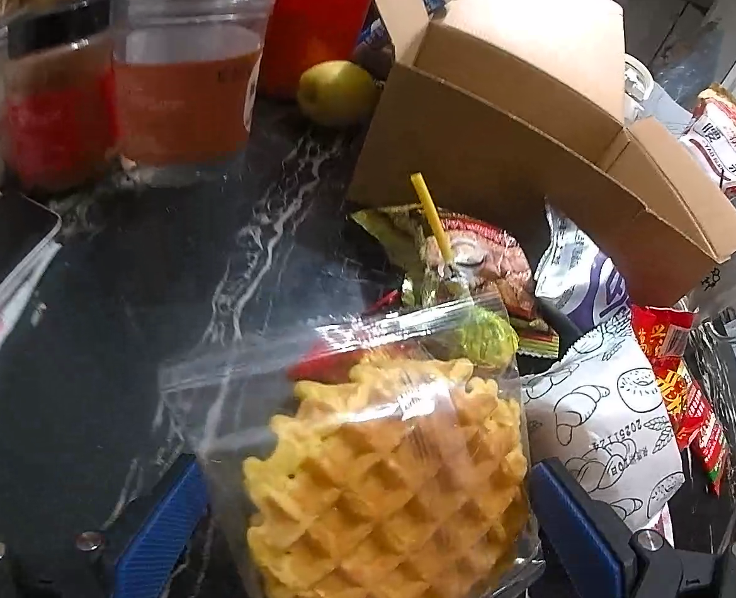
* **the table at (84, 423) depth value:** 0.105m
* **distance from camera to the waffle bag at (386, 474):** 0.083m
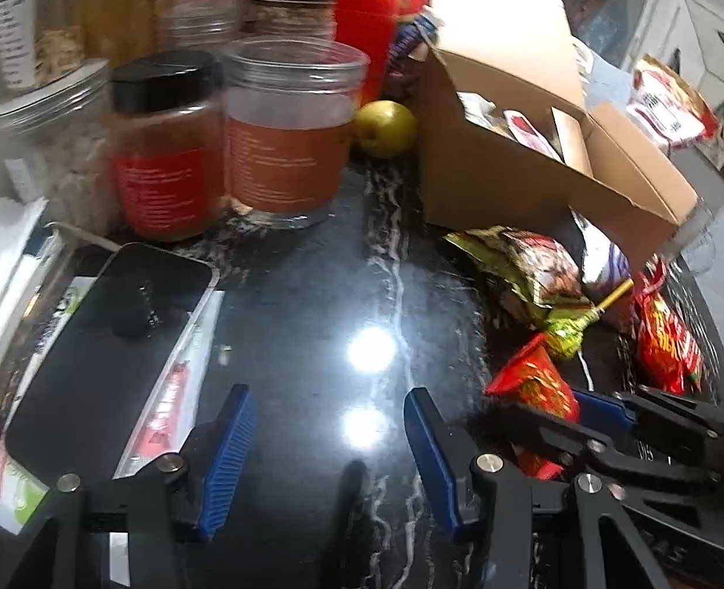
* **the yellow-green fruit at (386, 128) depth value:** 0.270m
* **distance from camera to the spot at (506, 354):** 0.204m
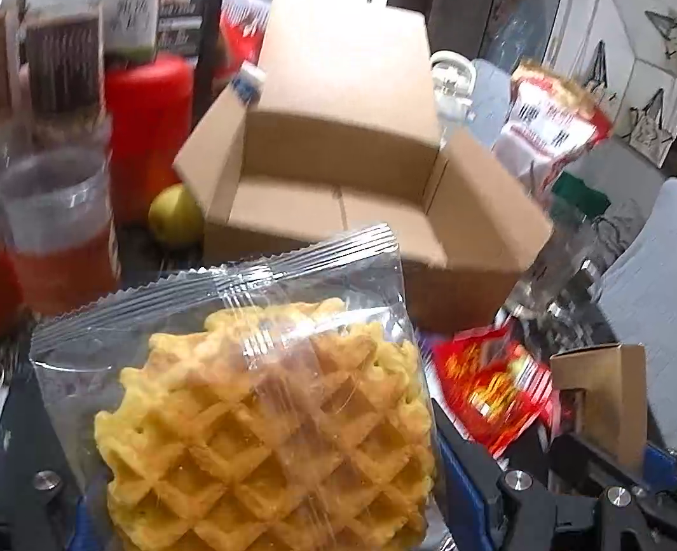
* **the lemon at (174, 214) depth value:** 0.298m
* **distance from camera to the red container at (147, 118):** 0.276m
